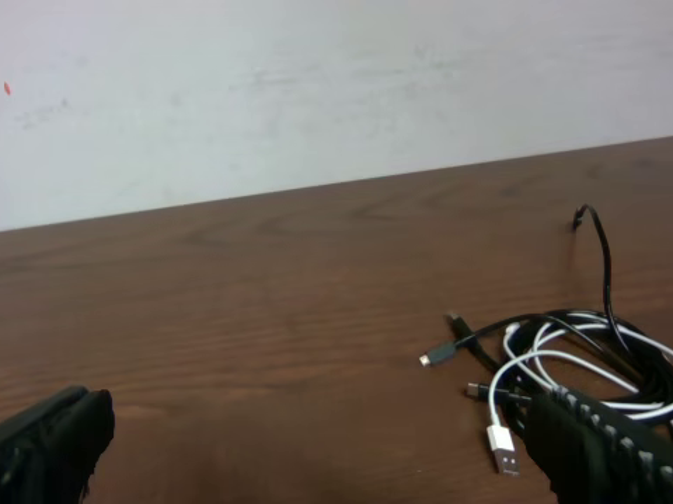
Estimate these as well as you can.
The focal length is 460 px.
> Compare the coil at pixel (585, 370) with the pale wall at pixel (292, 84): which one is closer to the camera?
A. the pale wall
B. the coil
B.
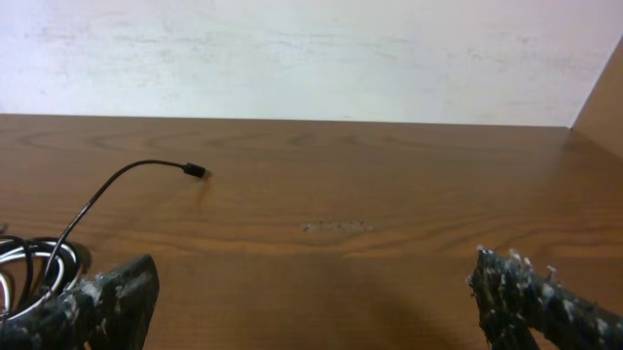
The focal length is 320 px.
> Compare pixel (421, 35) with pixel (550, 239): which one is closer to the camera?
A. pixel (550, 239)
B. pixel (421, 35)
A.
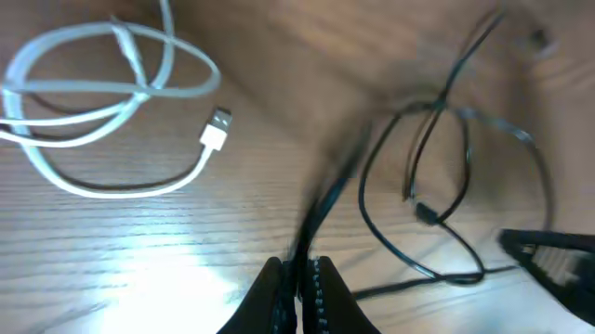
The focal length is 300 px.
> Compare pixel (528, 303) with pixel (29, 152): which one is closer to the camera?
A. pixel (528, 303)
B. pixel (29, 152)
B.
